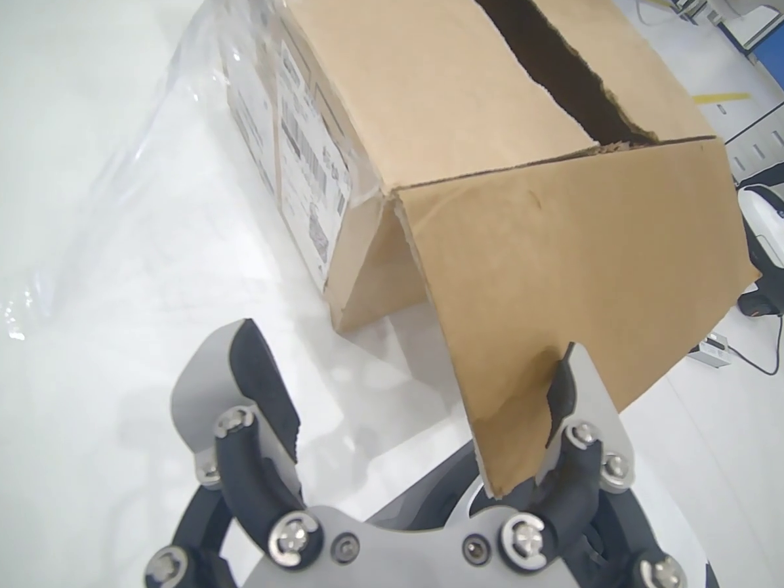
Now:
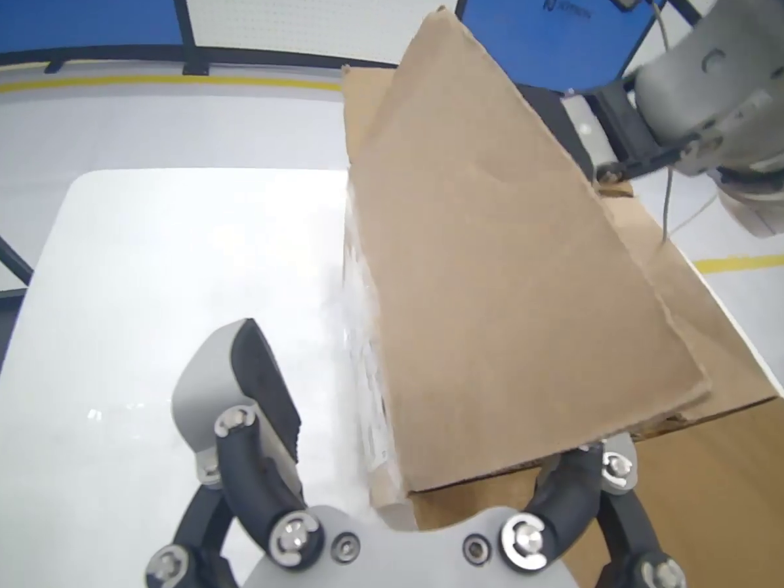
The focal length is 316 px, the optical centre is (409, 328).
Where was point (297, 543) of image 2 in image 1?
on the gripper
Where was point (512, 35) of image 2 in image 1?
out of view
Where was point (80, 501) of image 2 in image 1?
out of view
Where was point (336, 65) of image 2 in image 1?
out of view
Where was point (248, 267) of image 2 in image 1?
[83, 85]
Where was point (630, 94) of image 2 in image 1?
out of view
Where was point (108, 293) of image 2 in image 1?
out of view
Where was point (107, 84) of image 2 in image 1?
out of view
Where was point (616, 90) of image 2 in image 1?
out of view
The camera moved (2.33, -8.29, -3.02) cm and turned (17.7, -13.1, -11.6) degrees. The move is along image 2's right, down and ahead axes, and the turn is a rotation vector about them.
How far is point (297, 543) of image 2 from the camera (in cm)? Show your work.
Match in image 1: it moves with the camera, so can't triangulate
Depth ≈ 5.9 cm
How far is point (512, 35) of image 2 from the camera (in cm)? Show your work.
Match in image 1: out of view, so can't triangulate
Depth ≈ 189.2 cm
